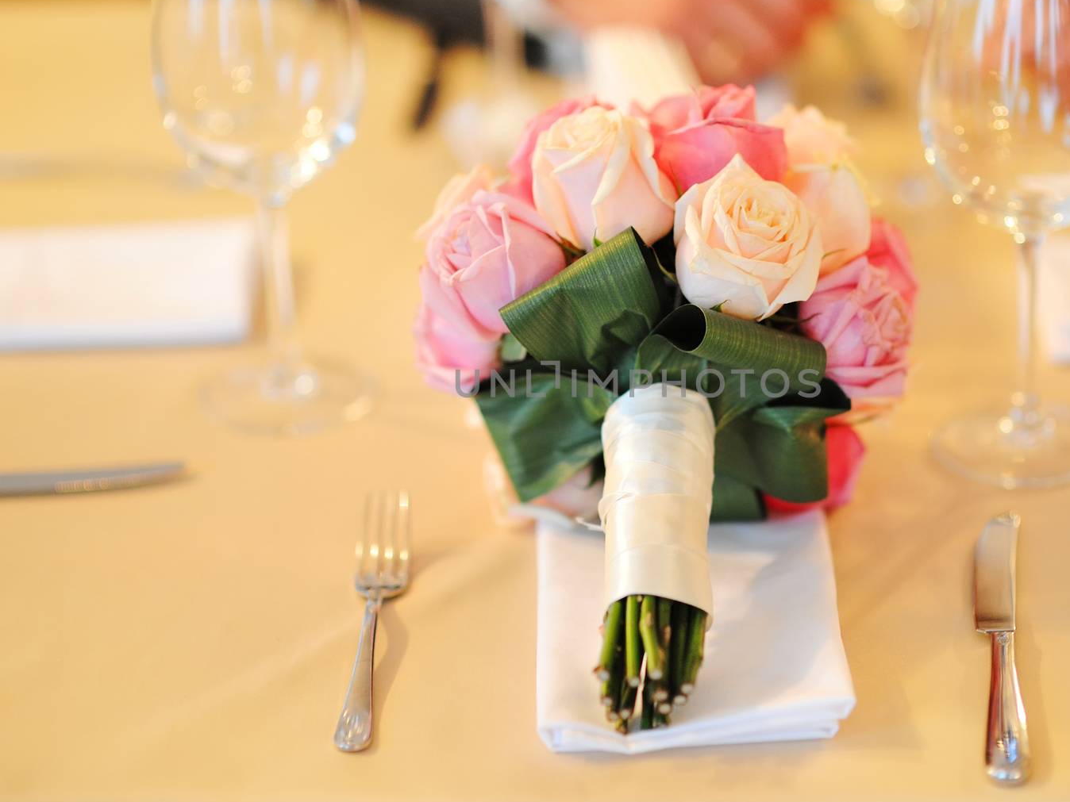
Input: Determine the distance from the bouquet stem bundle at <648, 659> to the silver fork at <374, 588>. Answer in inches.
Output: Approx. 6.6 inches
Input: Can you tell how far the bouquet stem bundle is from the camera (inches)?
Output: Approx. 29.1 inches
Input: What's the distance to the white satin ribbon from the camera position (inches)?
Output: Approx. 30.7 inches
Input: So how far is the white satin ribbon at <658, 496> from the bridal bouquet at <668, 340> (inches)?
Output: Approx. 2.8 inches
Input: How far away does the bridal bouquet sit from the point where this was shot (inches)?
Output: Approx. 31.9 inches
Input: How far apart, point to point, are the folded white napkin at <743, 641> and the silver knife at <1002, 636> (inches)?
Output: Approx. 4.2 inches
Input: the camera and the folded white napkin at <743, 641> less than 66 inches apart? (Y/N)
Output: Y
